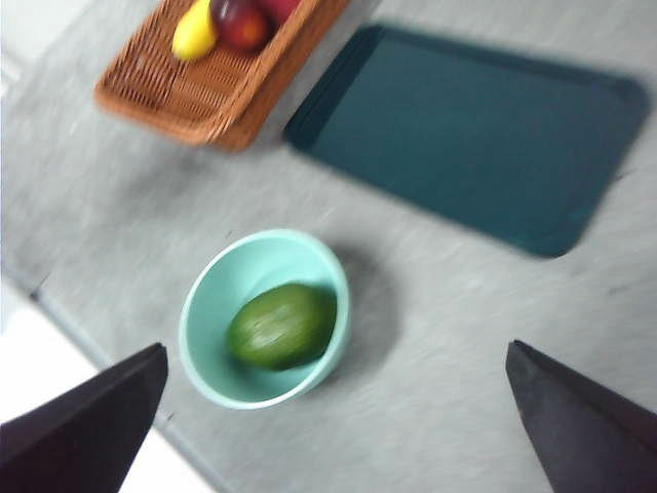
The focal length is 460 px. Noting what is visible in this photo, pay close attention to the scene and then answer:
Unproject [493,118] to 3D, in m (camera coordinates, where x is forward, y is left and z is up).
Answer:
(0.369, -0.124, 0.100)

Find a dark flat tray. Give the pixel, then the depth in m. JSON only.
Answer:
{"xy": [472, 127], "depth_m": 0.372}

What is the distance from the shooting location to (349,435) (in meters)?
0.307

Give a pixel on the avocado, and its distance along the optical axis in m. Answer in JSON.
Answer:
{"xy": [279, 325], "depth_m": 0.296}

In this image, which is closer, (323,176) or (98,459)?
(98,459)

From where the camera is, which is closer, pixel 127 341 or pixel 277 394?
pixel 277 394

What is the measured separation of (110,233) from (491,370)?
37.9 cm

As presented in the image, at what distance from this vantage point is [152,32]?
49.0cm

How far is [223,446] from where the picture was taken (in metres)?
0.334

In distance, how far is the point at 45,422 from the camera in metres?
0.082

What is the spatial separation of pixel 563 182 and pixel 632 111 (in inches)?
2.81

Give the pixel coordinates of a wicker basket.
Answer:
[221,92]

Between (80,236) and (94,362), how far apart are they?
0.472 feet

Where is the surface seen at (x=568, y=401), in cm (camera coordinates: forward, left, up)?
(9.3, -4.6, -3.1)

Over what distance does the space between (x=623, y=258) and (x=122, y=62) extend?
0.488m

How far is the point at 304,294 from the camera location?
31.0cm

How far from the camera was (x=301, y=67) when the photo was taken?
0.475 metres

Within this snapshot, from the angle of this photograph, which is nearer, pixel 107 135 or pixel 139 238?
pixel 139 238

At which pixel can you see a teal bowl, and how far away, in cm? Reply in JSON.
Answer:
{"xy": [210, 309], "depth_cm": 33.3}

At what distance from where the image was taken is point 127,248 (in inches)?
17.75

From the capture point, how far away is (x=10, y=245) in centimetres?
51.5
